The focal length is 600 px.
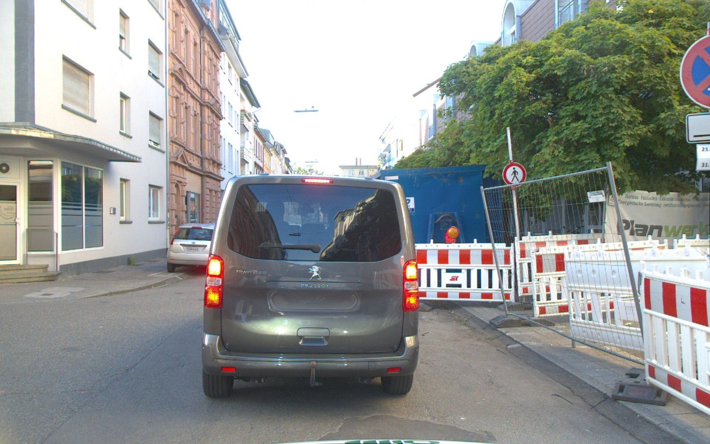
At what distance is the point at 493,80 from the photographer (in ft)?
36.6

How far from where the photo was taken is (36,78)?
14.4 meters

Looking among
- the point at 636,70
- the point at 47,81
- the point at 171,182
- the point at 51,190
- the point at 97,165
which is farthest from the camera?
the point at 171,182

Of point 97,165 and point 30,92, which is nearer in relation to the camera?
point 30,92

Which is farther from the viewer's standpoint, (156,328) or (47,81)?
(47,81)

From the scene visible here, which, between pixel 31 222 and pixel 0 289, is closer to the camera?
pixel 0 289

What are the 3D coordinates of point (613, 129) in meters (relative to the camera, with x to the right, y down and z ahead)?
(4.00, -1.35, 9.45)

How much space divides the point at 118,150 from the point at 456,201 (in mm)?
10139

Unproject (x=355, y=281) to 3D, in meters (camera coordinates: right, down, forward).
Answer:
(-0.04, 0.48, 4.81)

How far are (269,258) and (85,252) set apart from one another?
47.3 ft

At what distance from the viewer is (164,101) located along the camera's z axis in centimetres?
2580

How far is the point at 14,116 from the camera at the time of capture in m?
14.0

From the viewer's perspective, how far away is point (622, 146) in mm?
9474

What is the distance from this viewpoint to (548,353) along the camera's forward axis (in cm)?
694

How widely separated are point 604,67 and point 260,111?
53330 millimetres

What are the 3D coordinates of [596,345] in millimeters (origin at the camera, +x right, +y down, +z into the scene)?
(2823, 1443, 7146)

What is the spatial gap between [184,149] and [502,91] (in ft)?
66.0

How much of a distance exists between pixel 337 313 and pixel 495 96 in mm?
7175

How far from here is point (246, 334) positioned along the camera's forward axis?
4746mm

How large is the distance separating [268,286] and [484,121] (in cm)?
854

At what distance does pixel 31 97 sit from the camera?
14.0m

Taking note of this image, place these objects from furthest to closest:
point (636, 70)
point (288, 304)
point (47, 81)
point (47, 81) > point (636, 70) > point (288, 304)

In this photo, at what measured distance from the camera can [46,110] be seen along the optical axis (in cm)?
1484
